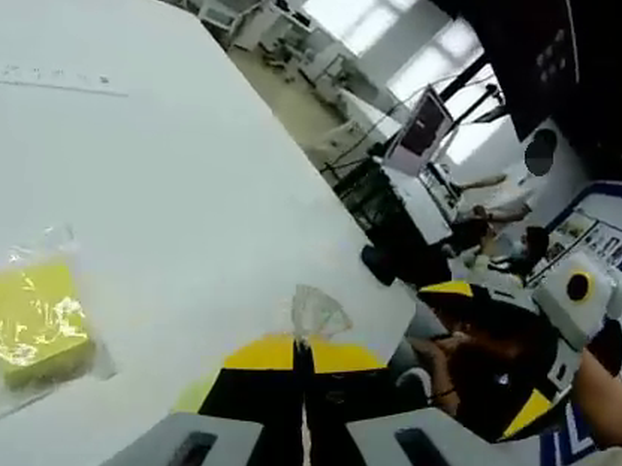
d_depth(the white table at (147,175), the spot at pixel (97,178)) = 2.4 inches
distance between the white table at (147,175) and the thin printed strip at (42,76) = 9.1 inches
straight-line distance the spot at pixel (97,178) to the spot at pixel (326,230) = 16.4 inches
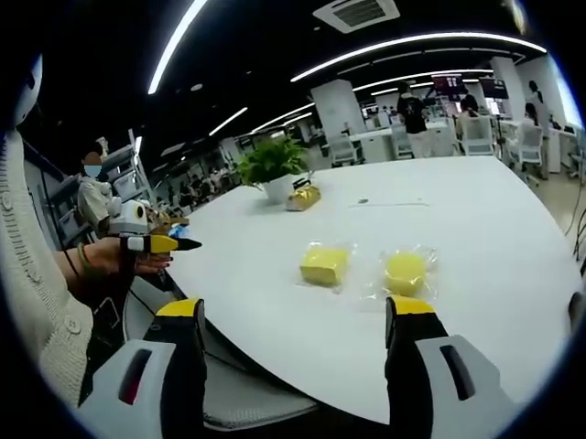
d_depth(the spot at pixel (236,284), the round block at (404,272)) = 7.5 inches
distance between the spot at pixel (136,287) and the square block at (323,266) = 16.7 inches
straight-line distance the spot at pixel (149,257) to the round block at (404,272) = 18.2 inches
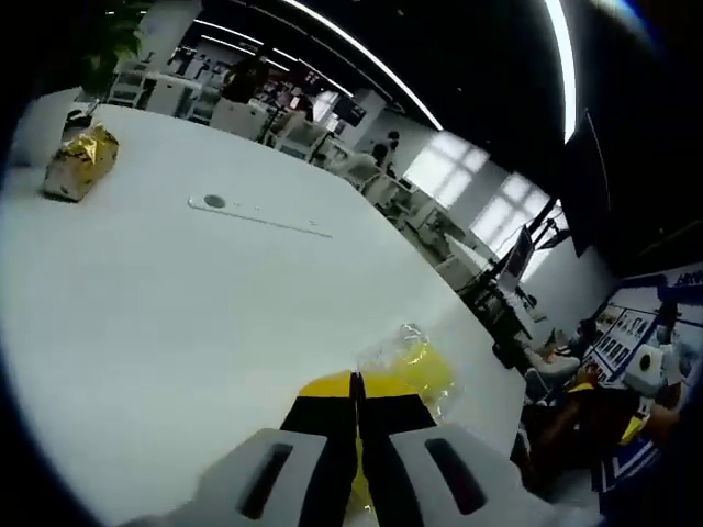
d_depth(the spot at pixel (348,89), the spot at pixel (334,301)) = 195.9 inches
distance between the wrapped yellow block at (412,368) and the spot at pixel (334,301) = 5.6 inches
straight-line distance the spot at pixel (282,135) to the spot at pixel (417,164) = 156.2 inches
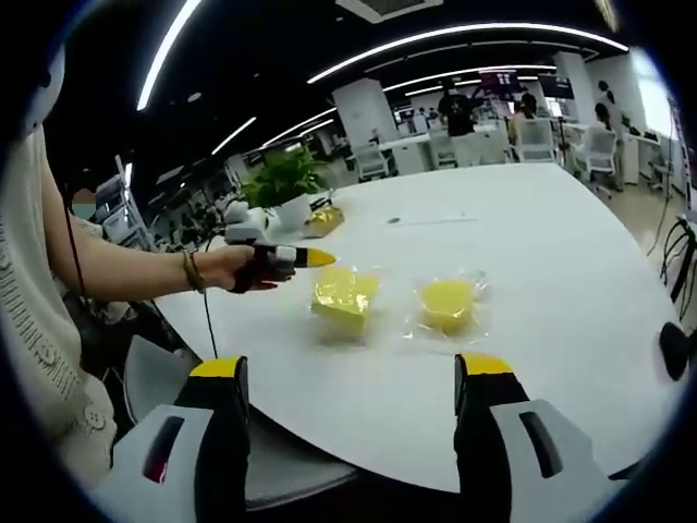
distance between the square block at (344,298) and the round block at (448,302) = 6.2 inches
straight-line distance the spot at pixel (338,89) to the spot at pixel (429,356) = 231.5 inches
